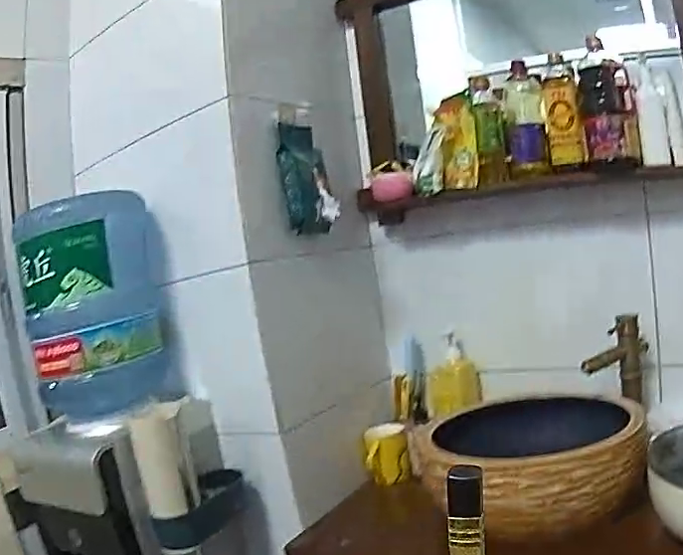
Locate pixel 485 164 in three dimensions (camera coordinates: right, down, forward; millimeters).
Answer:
(261, -220, 1126)

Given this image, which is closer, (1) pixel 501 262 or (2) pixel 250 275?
(2) pixel 250 275

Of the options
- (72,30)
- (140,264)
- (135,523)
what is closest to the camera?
(135,523)

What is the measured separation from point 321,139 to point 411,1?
38.1 cm

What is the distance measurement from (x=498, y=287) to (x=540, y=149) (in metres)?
0.304

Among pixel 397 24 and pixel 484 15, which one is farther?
pixel 397 24

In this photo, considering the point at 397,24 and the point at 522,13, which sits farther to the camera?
the point at 397,24

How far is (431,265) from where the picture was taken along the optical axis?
1292 millimetres

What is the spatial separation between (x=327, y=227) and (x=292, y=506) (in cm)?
51.4

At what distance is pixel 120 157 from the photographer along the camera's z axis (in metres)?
1.197

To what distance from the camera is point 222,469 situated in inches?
42.40

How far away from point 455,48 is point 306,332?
0.671 meters

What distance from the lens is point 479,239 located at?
4.035 ft

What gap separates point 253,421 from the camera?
1065 millimetres

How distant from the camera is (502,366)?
1.220 m

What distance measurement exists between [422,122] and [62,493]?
1011mm

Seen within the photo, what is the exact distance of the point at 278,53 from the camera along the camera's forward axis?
3.789 feet

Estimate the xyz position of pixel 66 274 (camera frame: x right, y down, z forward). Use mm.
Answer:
(-465, -31, 962)

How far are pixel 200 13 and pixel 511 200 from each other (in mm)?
710

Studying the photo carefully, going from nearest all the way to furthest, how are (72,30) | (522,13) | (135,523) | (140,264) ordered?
(135,523) < (140,264) < (522,13) < (72,30)

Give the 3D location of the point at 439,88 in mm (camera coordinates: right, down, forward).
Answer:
(191, -414, 1267)

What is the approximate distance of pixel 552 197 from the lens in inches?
44.94

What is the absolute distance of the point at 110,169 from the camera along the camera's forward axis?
1220mm
